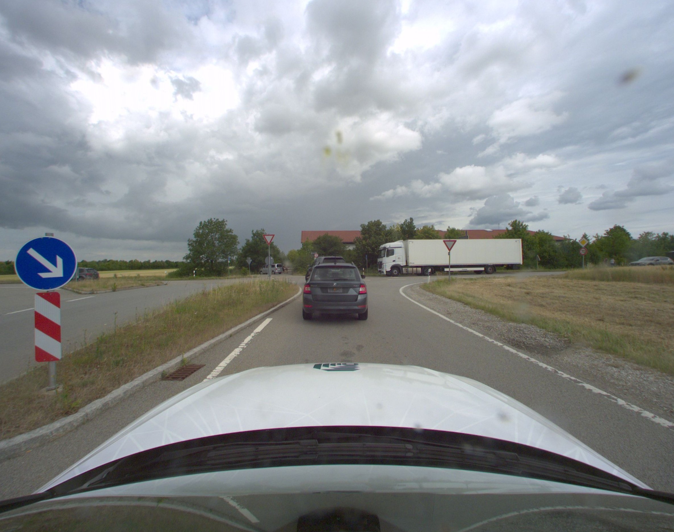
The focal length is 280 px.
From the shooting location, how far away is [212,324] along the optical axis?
5852 millimetres

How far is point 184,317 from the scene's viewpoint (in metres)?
6.42

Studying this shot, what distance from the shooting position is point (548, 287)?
14.4 m

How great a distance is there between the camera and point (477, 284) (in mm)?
16962

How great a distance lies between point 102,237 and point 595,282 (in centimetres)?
2177

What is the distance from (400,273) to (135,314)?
25.4 meters

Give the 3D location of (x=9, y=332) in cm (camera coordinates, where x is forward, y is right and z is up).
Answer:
(632, -767, -153)

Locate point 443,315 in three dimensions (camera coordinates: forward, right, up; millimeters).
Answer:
(7822, 2985, -1356)

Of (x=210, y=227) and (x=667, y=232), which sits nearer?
(x=210, y=227)

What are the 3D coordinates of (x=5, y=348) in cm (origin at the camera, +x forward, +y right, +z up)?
(507, -622, -152)

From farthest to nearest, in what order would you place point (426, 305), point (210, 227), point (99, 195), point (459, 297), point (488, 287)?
point (210, 227), point (488, 287), point (459, 297), point (426, 305), point (99, 195)

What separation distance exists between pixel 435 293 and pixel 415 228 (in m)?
38.3

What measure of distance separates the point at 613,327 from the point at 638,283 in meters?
12.8

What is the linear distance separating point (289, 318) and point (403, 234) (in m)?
45.0

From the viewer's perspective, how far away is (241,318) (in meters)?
6.43

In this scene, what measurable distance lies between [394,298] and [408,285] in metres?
5.53

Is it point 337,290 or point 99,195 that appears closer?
point 99,195

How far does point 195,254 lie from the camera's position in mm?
36575

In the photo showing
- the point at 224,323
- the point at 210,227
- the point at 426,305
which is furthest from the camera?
the point at 210,227

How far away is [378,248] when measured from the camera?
4022 centimetres

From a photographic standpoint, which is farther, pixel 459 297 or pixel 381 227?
pixel 381 227

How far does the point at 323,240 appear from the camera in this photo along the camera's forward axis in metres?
48.6

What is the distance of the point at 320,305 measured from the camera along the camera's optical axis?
633 centimetres
